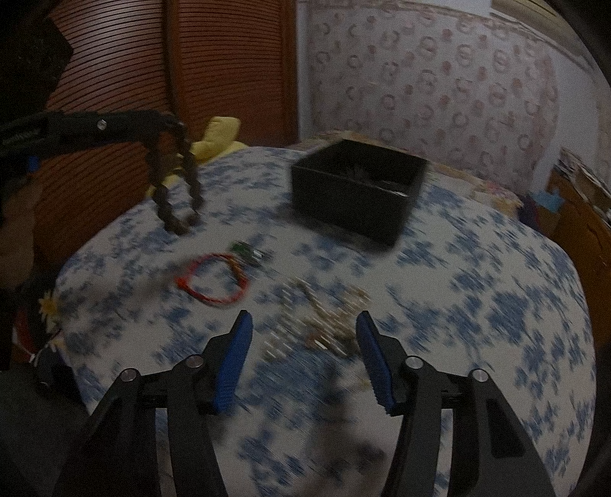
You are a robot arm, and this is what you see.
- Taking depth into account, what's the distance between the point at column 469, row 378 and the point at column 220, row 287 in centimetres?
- Approximately 18.6 cm.
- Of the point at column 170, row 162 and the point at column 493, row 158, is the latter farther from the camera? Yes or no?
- Yes.
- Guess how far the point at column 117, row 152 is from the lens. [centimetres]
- Approximately 56.4 cm.
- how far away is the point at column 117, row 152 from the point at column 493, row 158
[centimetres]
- Approximately 241.8 cm.
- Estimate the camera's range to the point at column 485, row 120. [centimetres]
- Approximately 122.3 cm.
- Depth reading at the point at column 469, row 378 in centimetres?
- Approximately 6.0 cm.
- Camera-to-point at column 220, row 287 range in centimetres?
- Approximately 19.1 cm.
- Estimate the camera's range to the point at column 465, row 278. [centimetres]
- Approximately 18.5 cm.
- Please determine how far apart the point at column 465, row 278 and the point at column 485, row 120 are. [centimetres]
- Approximately 201.1 cm.
